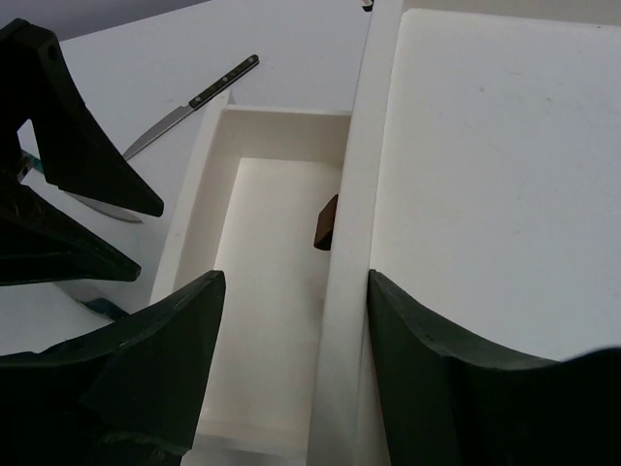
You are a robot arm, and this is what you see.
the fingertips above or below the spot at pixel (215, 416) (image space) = Above.
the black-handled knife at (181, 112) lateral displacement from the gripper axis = Left 16.2 centimetres.
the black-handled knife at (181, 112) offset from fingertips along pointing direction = 35.1 centimetres.
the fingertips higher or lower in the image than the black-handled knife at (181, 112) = Lower.
